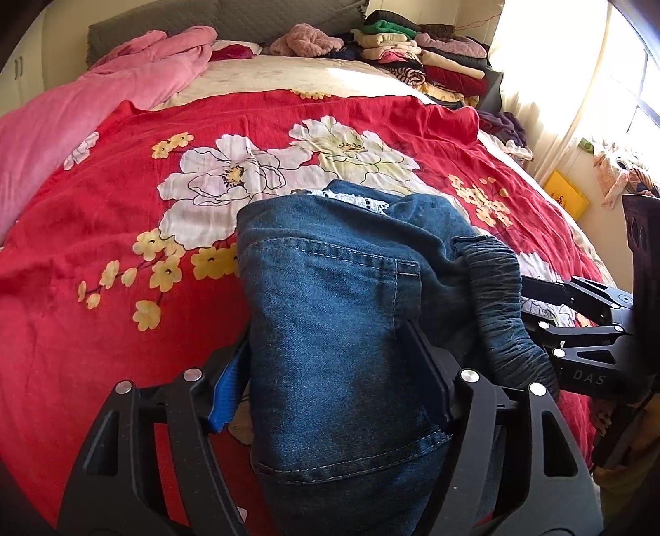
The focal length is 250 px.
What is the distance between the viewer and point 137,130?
288mm

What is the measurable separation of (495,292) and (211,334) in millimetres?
152

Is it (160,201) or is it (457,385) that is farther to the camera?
(160,201)

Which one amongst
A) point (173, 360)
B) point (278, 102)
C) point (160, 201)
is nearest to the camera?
point (173, 360)

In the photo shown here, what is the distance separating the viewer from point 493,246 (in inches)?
4.59

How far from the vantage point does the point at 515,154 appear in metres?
1.037

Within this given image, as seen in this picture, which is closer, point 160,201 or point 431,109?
point 160,201

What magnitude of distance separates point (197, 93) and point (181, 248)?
0.595 m

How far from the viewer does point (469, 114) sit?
0.389 m

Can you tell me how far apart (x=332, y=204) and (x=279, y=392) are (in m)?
0.100

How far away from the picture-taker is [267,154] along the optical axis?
238 millimetres

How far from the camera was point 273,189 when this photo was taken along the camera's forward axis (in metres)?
0.207

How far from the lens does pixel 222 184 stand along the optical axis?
0.200 metres

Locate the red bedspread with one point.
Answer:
(103, 215)

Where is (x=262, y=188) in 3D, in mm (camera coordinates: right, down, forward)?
(-57, -64, 205)

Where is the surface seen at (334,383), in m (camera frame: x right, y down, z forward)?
(0.002, 0.044, 0.086)

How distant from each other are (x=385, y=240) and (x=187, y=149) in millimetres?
218

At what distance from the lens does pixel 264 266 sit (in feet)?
0.349
